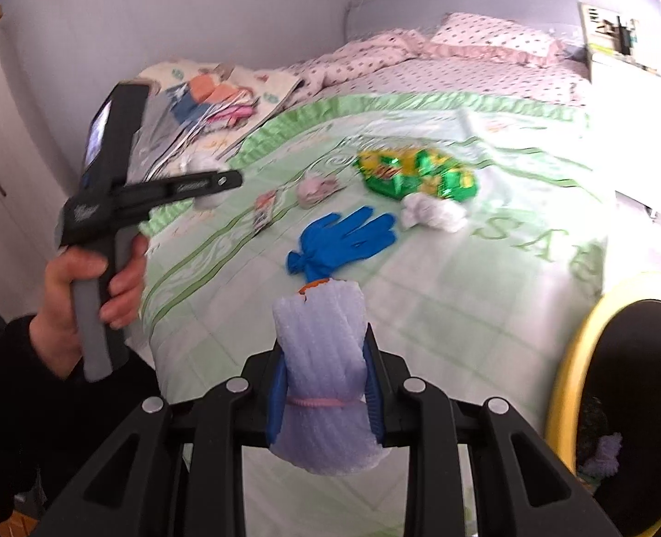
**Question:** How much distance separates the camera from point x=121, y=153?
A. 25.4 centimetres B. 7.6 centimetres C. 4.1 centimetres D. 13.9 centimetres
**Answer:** D

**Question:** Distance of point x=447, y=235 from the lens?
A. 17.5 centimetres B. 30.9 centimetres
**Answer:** B

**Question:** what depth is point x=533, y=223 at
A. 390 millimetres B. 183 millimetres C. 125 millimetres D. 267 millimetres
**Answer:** D

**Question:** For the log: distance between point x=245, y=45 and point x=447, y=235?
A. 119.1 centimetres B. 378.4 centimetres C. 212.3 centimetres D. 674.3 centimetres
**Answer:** C

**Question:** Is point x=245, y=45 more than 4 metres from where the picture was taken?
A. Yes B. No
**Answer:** B

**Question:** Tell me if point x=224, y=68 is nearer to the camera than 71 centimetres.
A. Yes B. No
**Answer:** B

